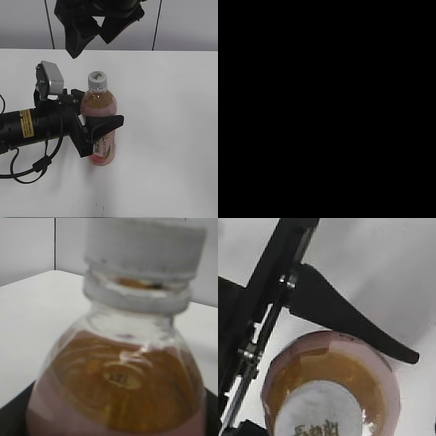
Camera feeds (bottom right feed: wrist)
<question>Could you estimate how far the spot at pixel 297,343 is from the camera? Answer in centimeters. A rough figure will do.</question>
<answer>22 cm</answer>
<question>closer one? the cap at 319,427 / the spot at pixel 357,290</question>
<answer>the cap at 319,427</answer>
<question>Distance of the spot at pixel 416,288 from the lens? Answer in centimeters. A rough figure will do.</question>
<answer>38 cm</answer>
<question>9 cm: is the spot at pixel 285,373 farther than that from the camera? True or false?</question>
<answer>true</answer>
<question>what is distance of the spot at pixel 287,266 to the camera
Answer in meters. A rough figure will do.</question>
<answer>0.23 m</answer>
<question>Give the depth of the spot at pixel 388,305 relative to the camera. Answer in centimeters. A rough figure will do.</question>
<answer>38 cm</answer>
